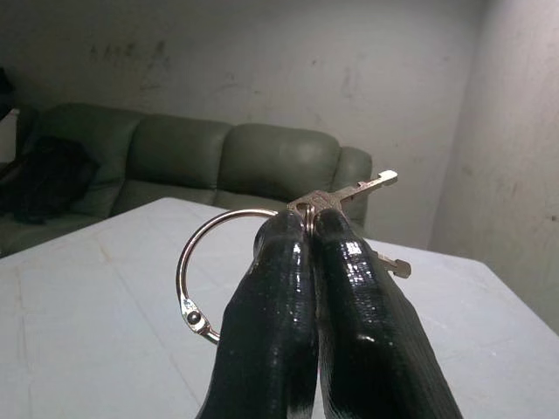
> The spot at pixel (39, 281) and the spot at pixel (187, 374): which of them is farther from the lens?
spot at pixel (39, 281)
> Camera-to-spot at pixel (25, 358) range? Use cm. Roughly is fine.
31
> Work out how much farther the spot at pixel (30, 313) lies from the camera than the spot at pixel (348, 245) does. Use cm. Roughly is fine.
29
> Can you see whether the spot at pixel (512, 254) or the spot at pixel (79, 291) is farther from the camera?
spot at pixel (512, 254)
